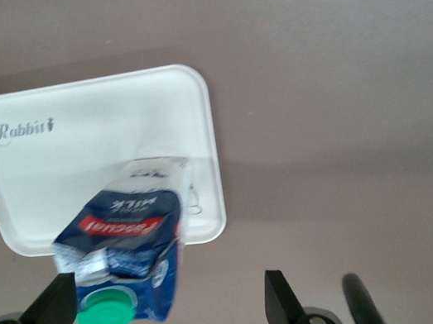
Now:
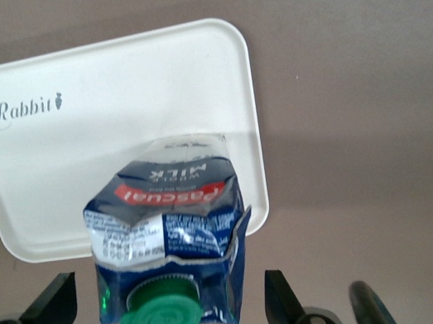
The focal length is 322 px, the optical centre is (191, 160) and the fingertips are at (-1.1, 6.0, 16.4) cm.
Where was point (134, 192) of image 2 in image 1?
[96, 221]
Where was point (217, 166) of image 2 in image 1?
[163, 200]
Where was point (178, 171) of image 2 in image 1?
[134, 202]
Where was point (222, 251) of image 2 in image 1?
[146, 273]
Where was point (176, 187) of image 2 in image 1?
[128, 218]
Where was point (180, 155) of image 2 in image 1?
[140, 186]
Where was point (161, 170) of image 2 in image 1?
[122, 200]
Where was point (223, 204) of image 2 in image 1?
[148, 241]
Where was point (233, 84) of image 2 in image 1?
[196, 119]
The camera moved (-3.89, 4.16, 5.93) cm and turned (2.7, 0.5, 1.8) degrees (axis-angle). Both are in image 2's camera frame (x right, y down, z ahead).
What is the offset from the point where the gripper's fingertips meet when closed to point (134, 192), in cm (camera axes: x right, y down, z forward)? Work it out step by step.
Match in image 1: (96, 221)
Lens distortion: small
With the camera's turn undone = (96, 221) rotated by (-2.7, -0.5, -1.8) degrees = (94, 240)
Disparity in y = 240 - 192 = 48 px
Pixels from centre = 240 - 160 = 80 px
Depth = (focal length * move down - pixels from centre * move ahead) / disparity = (322 * 4.16 - 80 * 5.93) / 48 = (1339.52 - 474.4) / 48 = 865.12 / 48 = 18.0 cm
Right of the camera = (x - centre x) * depth / focal length = (134 - 191) * 18.0 / 322 = -3.2 cm
Down from the camera = (y - centre y) * depth / focal length = (192 - 160) * 18.0 / 322 = 1.8 cm
From the fingertips = (right, down, depth) - fingertips = (-3.2, 1.8, 18.0) - (-1.1, 6.0, 16.4) = (-2.1, -4.2, 1.6) cm
Between the fingers? no
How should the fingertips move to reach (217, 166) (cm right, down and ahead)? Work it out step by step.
Match in image 1: (163, 200)
Lens distortion: small
With the camera's turn undone = (163, 200) rotated by (-2.7, -0.5, -1.8) degrees = (161, 216)
Disparity in x = 161 - 217 = -56 px
Pixels from centre = 161 - 191 = -30 px
Depth = (focal length * move right - pixels from centre * move ahead) / disparity = (322 * (-3.89) - (-30) * 5.93) / (-56) = (-1252.58 - (-177.9)) / (-56) = -1074.68 / (-56) = 19.2 cm
Right of the camera = (x - centre x) * depth / focal length = (217 - 191) * 19.2 / 322 = 1.6 cm
Down from the camera = (y - centre y) * depth / focal length = (166 - 160) * 19.2 / 322 = 0.4 cm
From the fingertips = (right, down, depth) - fingertips = (1.6, 0.4, 19.2) - (-1.1, 6.0, 16.4) = (2.7, -5.6, 2.8) cm
Between the fingers? no
